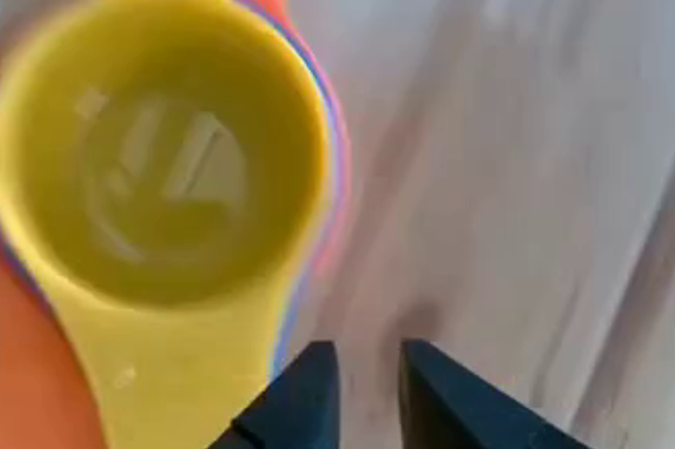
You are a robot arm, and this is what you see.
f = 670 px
The yellow cup at <155, 190>: how do the jaws need to move on all three axes to get there? Use a full sentence.
The displacement from the fingertips to the yellow cup at <155, 190> in the end-effector frame is 5.5 centimeters left, 0.6 centimeters up and 8.8 centimeters forward.

